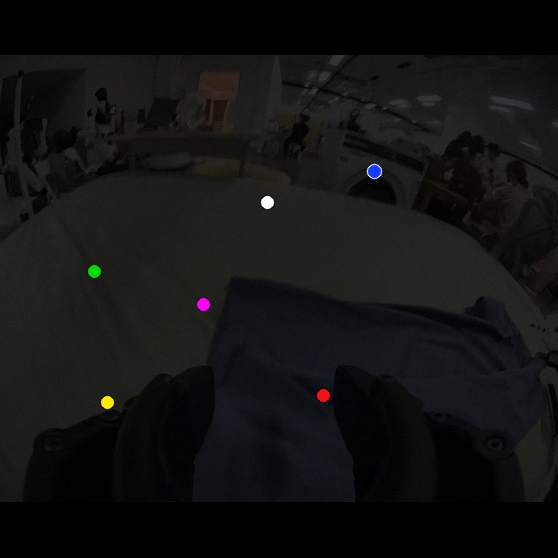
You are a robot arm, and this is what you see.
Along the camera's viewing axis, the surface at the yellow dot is 5.0in out.
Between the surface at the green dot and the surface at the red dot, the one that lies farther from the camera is the surface at the green dot.
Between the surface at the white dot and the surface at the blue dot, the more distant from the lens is the surface at the blue dot.
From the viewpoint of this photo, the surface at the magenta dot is 9.6in away.
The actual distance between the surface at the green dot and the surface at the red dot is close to 13.9in.
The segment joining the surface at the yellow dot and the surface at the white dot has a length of 22.5in.
